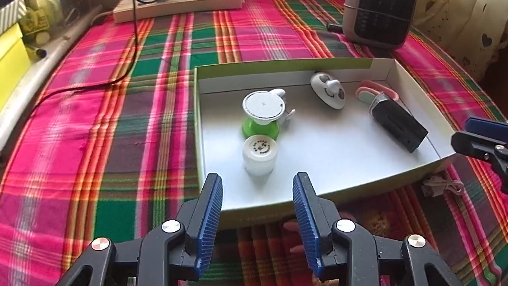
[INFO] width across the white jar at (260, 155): 2.5 cm
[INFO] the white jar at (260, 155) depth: 17.6 cm
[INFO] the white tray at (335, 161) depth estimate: 19.8 cm
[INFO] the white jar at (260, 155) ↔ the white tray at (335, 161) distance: 6.9 cm
